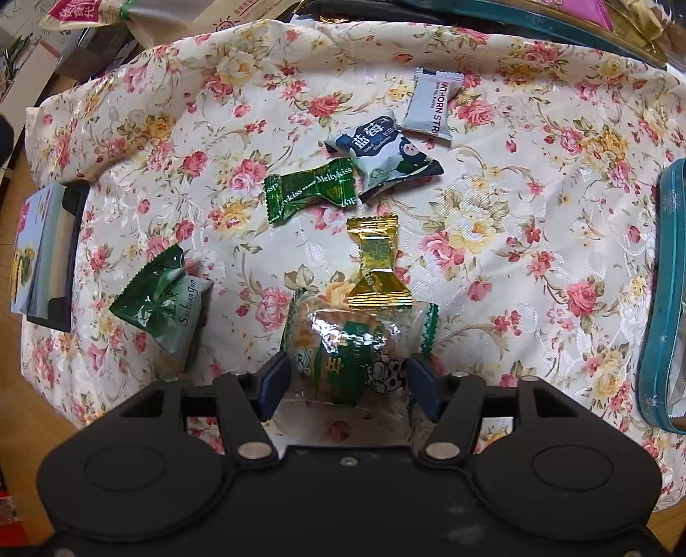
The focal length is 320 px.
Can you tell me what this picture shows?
It shows a view from above of a black two-armed gripper at a clear-wrapped snack, with several other small wrapped treats spread over a floral cloth.

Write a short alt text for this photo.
A black gripper reaches toward wrapped snacks scattered on a flowery cloth.

please estimate depth for the floral tablecloth @ (x=492, y=205)
A rough figure will do.
18 cm.

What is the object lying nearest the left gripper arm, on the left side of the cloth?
A green and white snack packet

Please tell me the depth of the point at (x=264, y=71) as seen from the camera. A rough figure will do.
21 cm.

Identify whichever of the point at (x=331, y=147) and the cookie packet @ (x=343, y=355) lies farther from the camera.
The point at (x=331, y=147).

Depth estimate for the point @ (x=377, y=266), please. A rough figure will do.
17 cm.

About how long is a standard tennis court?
A standard tennis court is about 23.8 metres (78 feet) long.

